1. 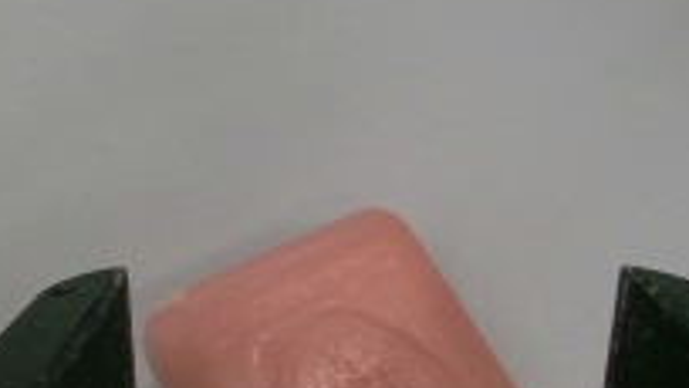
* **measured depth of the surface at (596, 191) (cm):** 18
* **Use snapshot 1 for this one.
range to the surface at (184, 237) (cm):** 16
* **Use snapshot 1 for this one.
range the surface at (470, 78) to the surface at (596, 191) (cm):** 4
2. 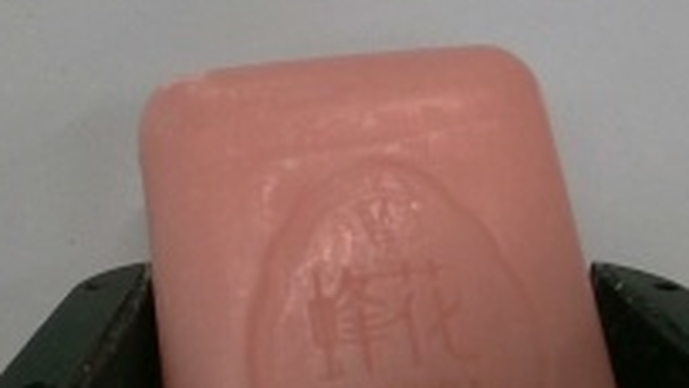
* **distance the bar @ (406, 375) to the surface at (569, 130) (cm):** 7
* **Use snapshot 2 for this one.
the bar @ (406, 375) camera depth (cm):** 8
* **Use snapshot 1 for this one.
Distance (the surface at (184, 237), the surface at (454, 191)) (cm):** 6
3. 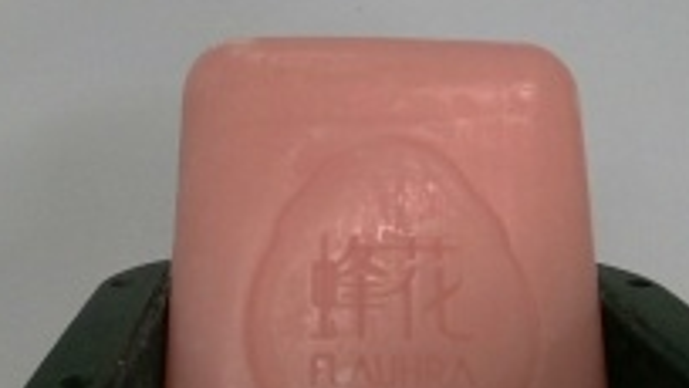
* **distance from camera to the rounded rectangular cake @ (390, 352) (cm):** 8
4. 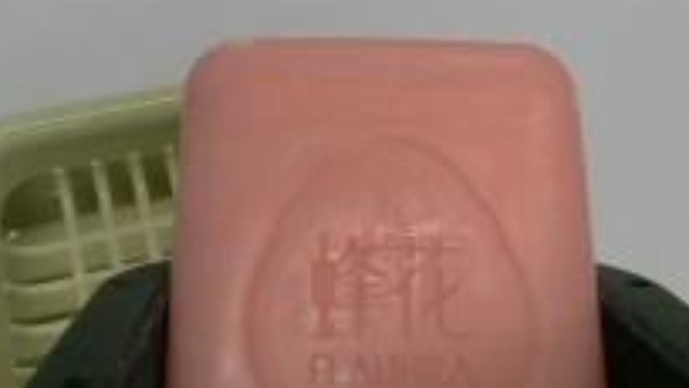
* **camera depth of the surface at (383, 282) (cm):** 8
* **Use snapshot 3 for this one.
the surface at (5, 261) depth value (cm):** 16
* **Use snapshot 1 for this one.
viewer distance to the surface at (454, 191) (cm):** 17
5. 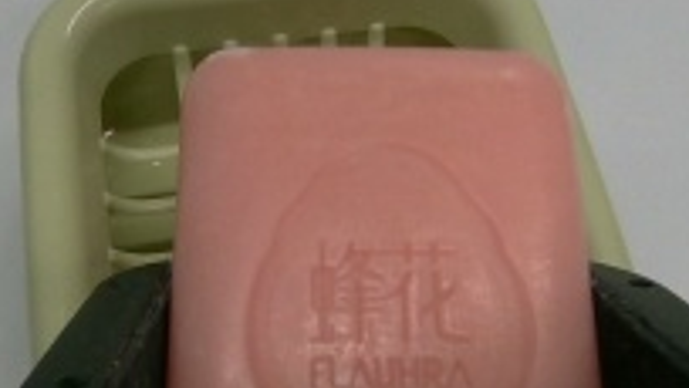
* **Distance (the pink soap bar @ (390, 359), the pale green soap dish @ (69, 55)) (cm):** 7
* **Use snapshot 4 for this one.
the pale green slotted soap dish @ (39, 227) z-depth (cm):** 17
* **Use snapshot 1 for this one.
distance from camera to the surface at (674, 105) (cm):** 19
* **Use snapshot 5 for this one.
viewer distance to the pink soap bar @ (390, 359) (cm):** 8
